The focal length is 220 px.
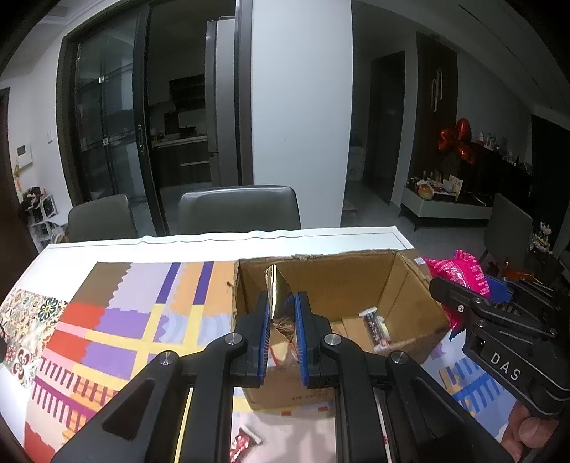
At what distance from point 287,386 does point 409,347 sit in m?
0.122

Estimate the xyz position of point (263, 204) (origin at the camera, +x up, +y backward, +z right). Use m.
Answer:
(0.112, -0.642, -0.055)

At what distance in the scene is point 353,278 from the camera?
0.304m

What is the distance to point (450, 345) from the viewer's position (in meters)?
0.286

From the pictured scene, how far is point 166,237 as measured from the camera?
60.2cm

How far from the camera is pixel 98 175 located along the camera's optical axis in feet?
3.972

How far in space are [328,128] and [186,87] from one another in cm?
273.2

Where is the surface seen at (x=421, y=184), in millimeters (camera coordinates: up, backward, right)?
(606, -1901, 1452)

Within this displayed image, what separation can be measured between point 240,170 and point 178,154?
225.0cm

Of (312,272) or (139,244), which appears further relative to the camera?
(139,244)

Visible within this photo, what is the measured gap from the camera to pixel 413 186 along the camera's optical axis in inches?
81.17

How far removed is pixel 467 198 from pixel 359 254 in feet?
9.412

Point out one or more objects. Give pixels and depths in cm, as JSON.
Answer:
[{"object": "gold foil snack packet", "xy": [273, 292], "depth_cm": 11.5}, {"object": "white table", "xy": [321, 239], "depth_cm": 59.9}, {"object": "open cardboard box", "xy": [403, 285], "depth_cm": 28.0}, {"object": "small white-capped tube snack", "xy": [374, 324], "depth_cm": 31.8}, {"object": "colourful patterned mat", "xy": [118, 321], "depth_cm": 33.2}]

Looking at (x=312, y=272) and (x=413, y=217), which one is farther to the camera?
(x=413, y=217)

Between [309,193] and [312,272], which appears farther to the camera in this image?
[309,193]

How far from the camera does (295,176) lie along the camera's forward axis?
1.316m

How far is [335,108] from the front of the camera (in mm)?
1090

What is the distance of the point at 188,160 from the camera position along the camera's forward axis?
9.672 feet
